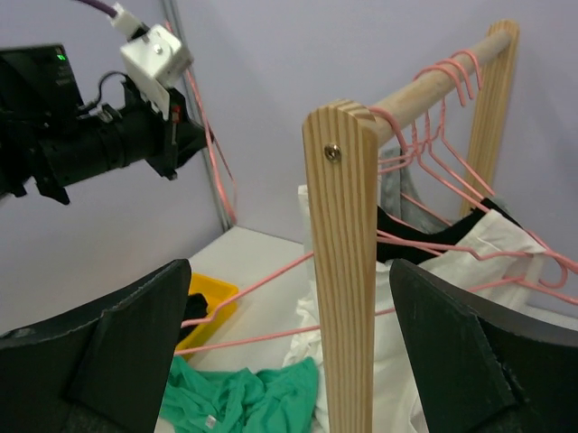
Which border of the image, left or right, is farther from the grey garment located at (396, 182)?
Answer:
left
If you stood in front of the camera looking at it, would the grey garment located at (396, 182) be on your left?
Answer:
yes
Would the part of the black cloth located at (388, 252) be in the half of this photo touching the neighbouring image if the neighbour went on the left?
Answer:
no
